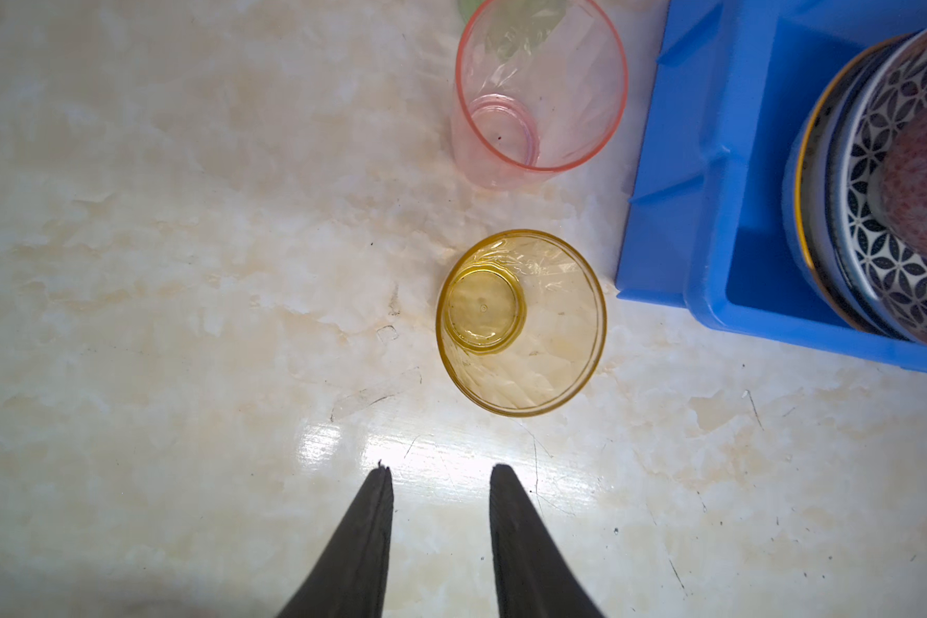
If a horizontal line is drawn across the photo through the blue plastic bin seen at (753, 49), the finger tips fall below it.
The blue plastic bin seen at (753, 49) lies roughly 9.1 inches from the fingertips.
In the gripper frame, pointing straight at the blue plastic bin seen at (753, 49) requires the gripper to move up.
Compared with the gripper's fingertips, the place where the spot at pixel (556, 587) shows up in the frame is lower.
